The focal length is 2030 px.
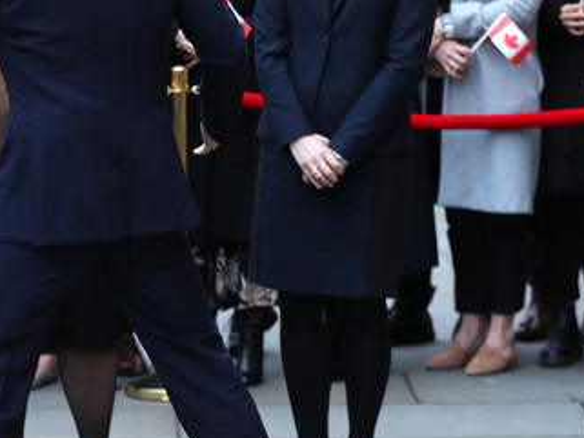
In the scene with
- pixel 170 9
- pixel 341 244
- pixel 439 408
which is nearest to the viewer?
pixel 170 9

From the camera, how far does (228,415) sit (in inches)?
184

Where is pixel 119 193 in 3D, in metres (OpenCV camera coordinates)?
(-0.38, -0.06, 4.45)

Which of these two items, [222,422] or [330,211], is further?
[330,211]

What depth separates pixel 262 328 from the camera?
23.5 ft

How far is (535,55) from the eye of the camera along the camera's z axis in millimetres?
7272

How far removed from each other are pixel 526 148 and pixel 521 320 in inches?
43.6

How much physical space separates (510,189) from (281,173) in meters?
1.75

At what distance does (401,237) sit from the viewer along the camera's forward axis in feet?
18.3

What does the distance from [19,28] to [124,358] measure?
10.1 feet

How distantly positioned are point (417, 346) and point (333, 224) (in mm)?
2395

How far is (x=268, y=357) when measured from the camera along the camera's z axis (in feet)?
25.1

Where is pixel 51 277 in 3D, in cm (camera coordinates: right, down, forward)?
(-53, 13, 451)

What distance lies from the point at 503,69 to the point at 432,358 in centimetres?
114

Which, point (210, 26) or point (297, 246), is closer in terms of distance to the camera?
point (210, 26)

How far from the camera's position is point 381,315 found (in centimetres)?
561

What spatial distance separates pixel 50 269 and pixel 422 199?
2.82 m

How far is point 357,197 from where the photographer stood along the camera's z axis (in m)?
5.52

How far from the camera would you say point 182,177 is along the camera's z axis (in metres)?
4.61

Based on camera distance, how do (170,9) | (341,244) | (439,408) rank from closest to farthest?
(170,9)
(341,244)
(439,408)

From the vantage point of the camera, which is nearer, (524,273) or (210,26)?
(210,26)

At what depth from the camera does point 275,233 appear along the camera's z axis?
5.59m

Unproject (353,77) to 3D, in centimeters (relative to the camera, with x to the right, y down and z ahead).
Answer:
(17, -39, 556)
